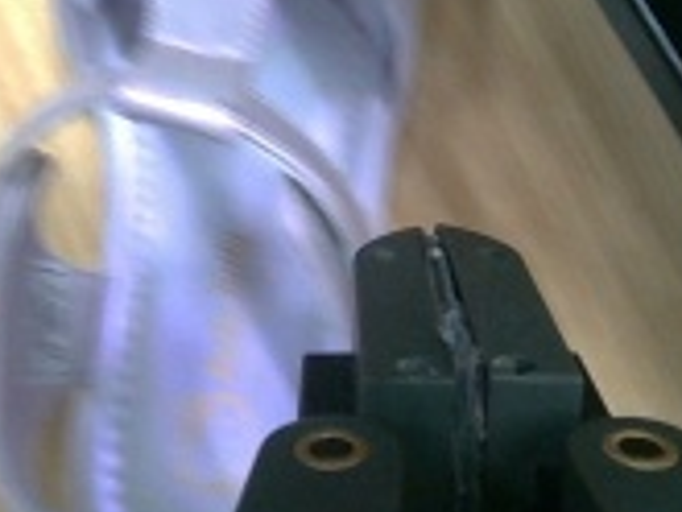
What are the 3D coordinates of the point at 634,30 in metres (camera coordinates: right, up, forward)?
(0.062, 0.047, 0.188)

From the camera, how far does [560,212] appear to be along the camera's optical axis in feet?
0.61

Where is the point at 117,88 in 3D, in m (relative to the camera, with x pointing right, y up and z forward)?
(-0.034, 0.025, 0.136)

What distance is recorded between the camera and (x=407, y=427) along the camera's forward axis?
0.263ft

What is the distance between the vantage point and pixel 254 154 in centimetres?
14.1

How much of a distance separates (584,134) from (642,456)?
0.13 metres

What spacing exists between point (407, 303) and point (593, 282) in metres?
0.10

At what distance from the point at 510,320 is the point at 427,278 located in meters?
0.01

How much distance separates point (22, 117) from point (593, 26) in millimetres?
124

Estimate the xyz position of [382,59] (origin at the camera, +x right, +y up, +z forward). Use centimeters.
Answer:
(0.8, 3.7, 16.9)

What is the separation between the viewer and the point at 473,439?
81 mm

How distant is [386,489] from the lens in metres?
0.07

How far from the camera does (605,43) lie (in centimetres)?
19.3

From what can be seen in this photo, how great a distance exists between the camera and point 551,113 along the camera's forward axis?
190 millimetres

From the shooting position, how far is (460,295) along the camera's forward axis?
0.09m

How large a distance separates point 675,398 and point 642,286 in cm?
2.3

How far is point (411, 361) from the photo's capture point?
82 mm
